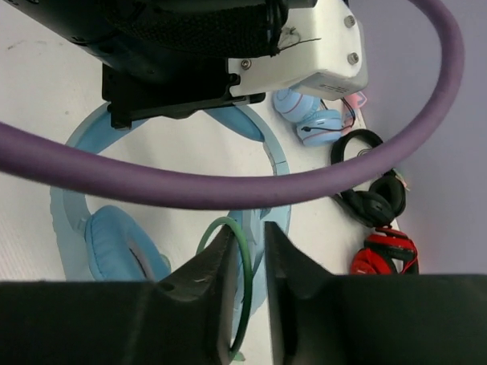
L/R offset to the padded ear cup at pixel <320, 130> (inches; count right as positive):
4.7
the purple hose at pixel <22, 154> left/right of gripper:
left
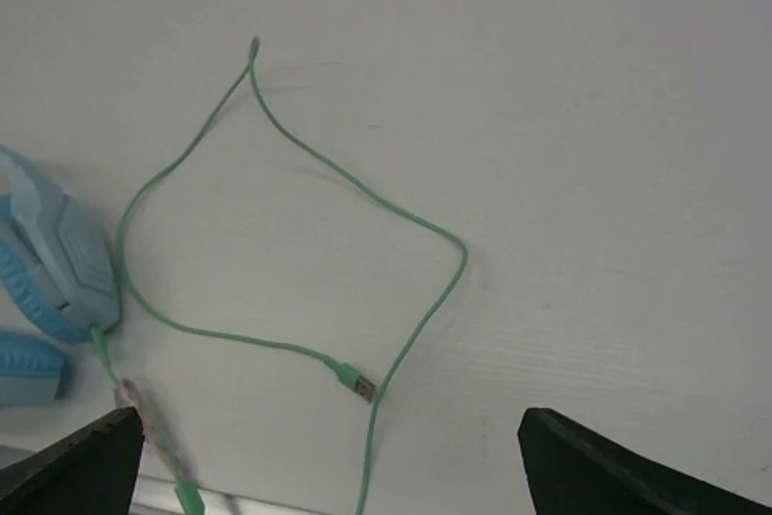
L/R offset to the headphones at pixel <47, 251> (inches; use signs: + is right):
-7.4
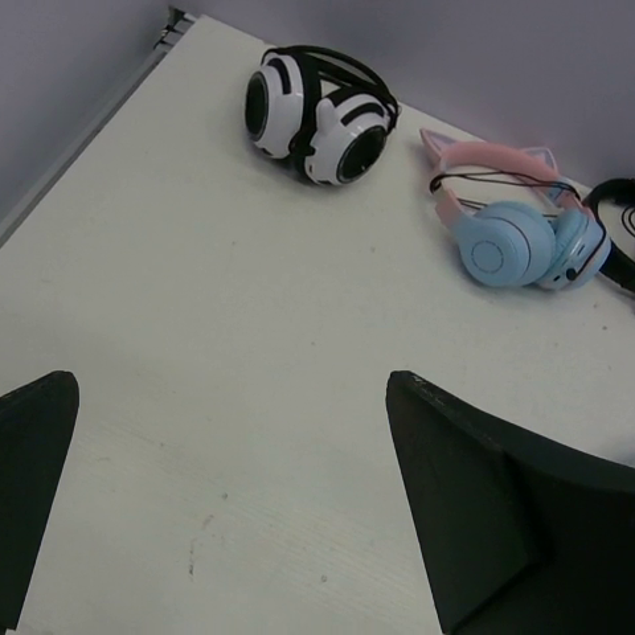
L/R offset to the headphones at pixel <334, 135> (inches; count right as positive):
3.2
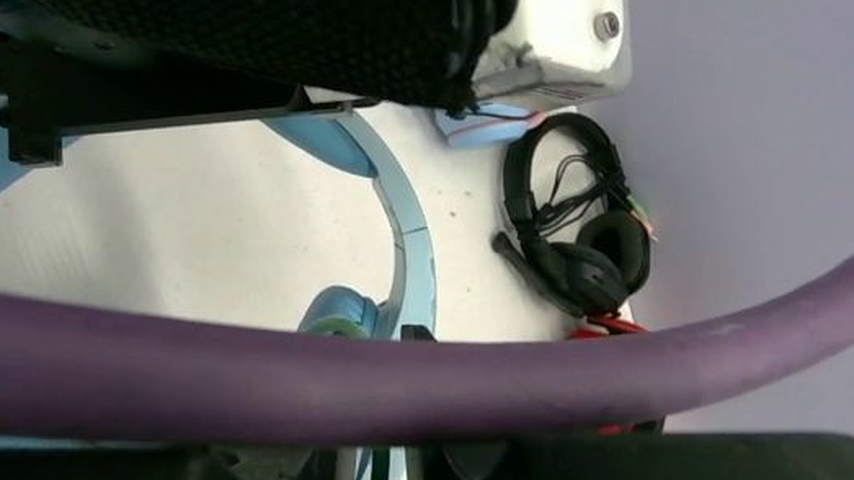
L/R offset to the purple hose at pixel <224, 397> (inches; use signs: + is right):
-0.5
